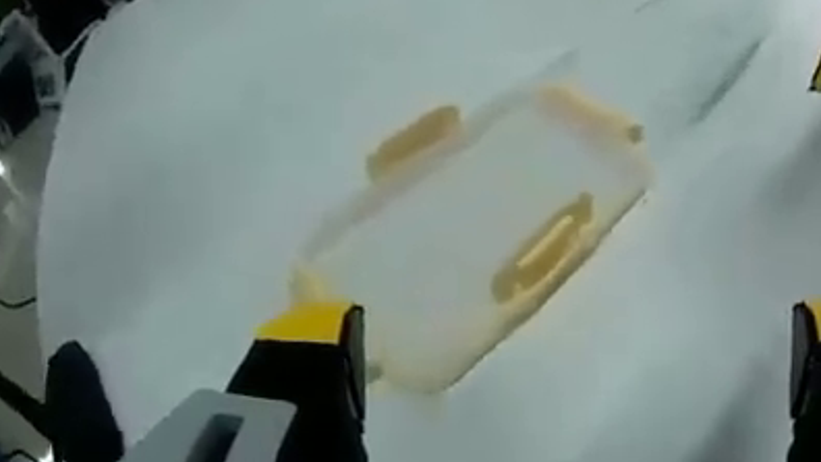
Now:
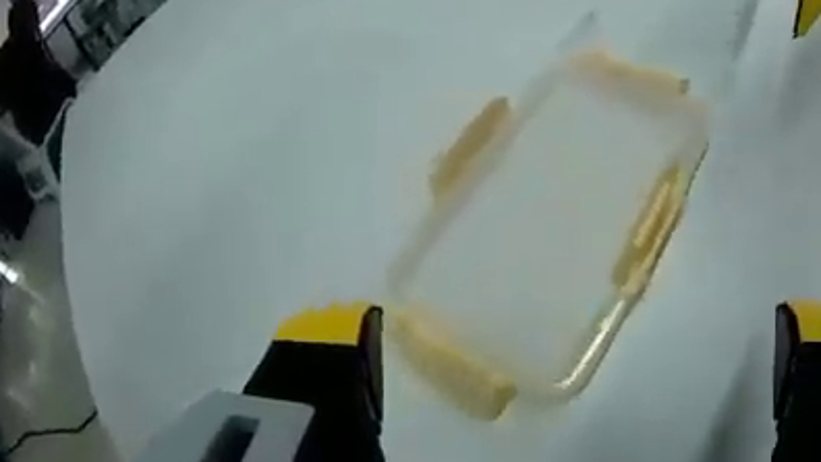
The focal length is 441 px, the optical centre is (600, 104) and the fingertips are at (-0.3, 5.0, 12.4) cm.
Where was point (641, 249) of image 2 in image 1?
[527, 272]
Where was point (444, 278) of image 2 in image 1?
[356, 253]
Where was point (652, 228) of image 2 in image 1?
[543, 256]
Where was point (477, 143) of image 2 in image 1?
[419, 143]
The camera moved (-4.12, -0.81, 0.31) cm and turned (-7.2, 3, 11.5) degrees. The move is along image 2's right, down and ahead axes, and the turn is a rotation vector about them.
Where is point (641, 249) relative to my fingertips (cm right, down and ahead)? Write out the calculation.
Same point in image 1: (527, 272)
Lens distortion: small
With the camera's turn undone = (527, 272) rotated by (7.2, -3, -11.5) degrees = (535, 225)
Disparity in x = 535 - 641 = -106 px
Pixels from centre = 535 - 600 = -65 px
Depth = (focal length * move right - pixels from centre * move ahead) / disparity = (441 * (-4.12) - (-65) * 0.31) / (-106) = (-1816.92 - (-20.15)) / (-106) = -1796.77 / (-106) = 17.0 cm
Right of the camera ≈ 1.7 cm
Down from the camera ≈ 5.8 cm
From the fingertips = (right, down, depth) - fingertips = (1.7, 5.8, 17.0) - (-0.3, 5.0, 12.4) = (2.0, 0.8, 4.6) cm
Between the fingers? no
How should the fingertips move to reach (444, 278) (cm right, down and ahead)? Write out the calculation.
Same point in image 1: (356, 253)
Lens distortion: too large to triangulate
Depth ≈ 18.7 cm
Right of the camera ≈ -7.3 cm
Down from the camera ≈ 8.2 cm
From the fingertips = (right, down, depth) - fingertips = (-7.3, 8.2, 18.7) - (-0.3, 5.0, 12.4) = (-7.0, 3.2, 6.3) cm
Between the fingers? no
